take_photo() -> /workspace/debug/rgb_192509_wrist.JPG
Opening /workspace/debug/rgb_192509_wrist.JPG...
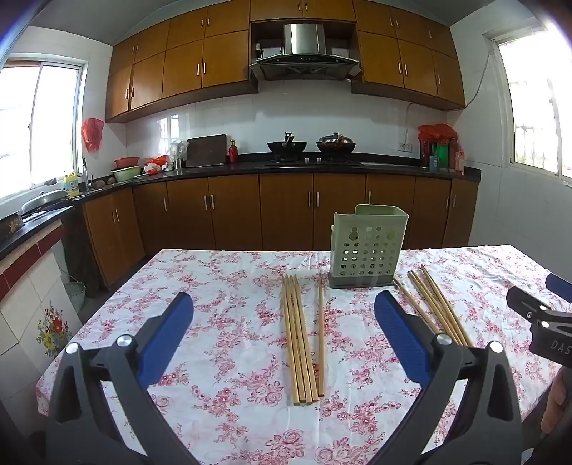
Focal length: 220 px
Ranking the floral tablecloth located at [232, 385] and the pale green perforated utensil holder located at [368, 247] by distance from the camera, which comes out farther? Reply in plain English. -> The pale green perforated utensil holder lies farther out.
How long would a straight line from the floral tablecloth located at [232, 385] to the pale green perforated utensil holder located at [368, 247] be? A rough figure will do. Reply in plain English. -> It comes to 290mm.
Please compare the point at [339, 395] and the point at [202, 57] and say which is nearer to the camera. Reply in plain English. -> I'd say the point at [339, 395].
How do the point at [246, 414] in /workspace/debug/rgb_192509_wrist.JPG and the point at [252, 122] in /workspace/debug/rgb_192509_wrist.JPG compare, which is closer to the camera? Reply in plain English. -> The point at [246, 414] in /workspace/debug/rgb_192509_wrist.JPG is in front.
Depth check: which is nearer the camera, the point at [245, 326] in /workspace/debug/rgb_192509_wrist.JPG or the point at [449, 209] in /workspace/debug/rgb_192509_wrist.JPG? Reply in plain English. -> The closer one is the point at [245, 326] in /workspace/debug/rgb_192509_wrist.JPG.
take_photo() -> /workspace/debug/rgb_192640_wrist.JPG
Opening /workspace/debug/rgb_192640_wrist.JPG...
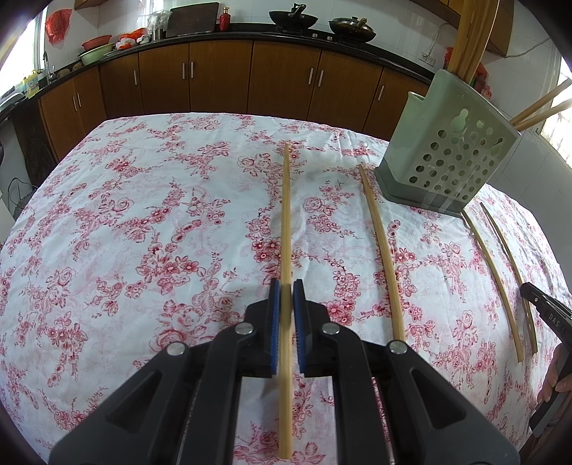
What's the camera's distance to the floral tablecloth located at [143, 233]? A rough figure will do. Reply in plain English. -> Looks like 134mm.
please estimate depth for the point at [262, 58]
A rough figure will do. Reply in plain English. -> I'd say 910mm.
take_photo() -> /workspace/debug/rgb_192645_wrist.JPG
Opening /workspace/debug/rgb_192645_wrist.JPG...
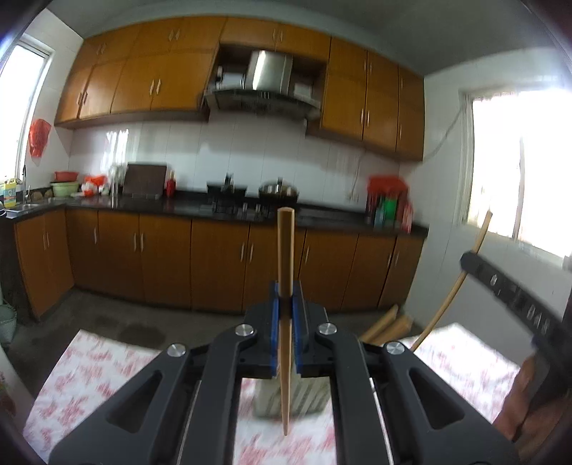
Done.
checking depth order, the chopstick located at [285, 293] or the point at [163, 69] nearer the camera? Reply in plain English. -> Closer: the chopstick located at [285, 293]
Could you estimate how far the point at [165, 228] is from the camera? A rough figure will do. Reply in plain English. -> Depth: 1240mm.
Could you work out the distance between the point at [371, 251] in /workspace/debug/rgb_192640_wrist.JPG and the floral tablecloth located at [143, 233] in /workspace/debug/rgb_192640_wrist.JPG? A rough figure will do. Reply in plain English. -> I'd say 169mm.
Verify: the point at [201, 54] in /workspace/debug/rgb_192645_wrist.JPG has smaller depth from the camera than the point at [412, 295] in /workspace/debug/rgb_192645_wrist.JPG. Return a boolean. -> true
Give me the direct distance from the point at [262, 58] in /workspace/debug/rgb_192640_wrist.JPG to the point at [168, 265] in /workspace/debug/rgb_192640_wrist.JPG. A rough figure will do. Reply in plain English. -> I'd say 1248mm.
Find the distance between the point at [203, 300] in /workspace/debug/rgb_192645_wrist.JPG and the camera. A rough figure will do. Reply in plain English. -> Roughly 1408mm.
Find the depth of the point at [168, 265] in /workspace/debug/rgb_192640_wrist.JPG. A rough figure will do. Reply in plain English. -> It's roughly 124mm from the lens.
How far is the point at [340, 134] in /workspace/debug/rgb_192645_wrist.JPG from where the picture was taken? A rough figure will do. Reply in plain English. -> Depth: 1577mm.
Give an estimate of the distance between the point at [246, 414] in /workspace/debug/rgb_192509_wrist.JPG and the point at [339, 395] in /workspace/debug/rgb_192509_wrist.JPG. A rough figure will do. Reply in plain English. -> Roughly 100mm in a straight line.
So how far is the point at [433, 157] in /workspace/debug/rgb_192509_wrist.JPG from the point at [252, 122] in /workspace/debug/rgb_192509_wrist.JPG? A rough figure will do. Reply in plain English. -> Approximately 1697mm.
